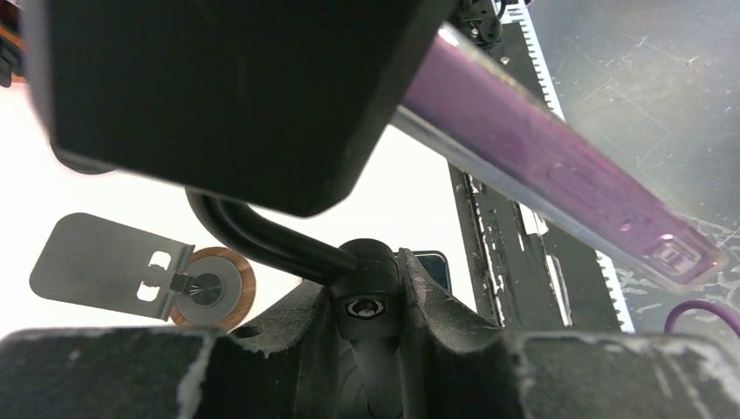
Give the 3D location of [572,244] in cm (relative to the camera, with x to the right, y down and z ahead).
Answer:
(20.7, 3.6, 39.7)

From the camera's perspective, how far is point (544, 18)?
0.500 meters

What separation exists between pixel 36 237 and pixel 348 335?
19.40 inches

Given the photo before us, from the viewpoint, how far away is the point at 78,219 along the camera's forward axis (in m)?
0.289

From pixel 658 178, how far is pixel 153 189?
1.894ft

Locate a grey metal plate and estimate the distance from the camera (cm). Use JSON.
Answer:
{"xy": [109, 266], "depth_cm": 30.1}

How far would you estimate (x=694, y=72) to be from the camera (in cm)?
46.2

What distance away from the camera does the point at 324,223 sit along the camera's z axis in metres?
0.417

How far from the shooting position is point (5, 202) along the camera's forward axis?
1.447 ft

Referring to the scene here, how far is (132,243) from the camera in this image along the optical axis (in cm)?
31.3

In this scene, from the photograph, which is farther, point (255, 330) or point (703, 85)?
point (703, 85)

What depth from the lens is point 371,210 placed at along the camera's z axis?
0.420m

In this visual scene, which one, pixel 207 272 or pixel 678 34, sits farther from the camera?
pixel 678 34

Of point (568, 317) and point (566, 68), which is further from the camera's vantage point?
point (566, 68)

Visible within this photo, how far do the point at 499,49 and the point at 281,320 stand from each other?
1.631 ft

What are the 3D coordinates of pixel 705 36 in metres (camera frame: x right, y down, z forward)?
(0.423, -0.224, 0.480)

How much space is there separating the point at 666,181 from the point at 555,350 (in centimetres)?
49.3

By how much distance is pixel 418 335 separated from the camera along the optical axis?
8.2cm
